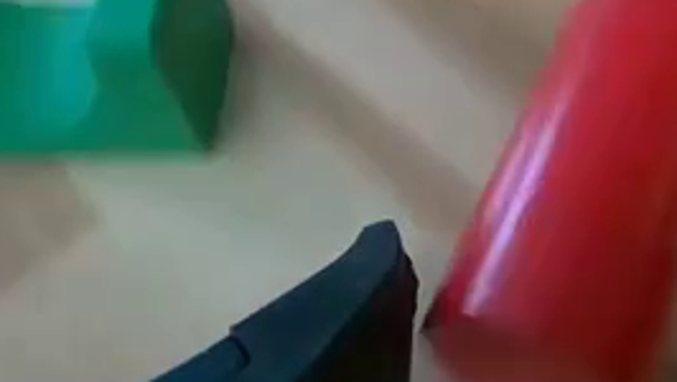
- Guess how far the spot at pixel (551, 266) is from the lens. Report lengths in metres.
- about 0.095 metres
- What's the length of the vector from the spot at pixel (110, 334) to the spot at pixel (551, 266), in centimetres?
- about 6.6 centimetres
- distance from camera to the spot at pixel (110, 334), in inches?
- about 5.0 inches
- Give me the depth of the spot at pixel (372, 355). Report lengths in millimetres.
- about 86 millimetres
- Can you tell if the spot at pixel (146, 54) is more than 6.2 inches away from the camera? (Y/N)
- N
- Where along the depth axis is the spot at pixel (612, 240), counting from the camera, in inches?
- about 3.7 inches
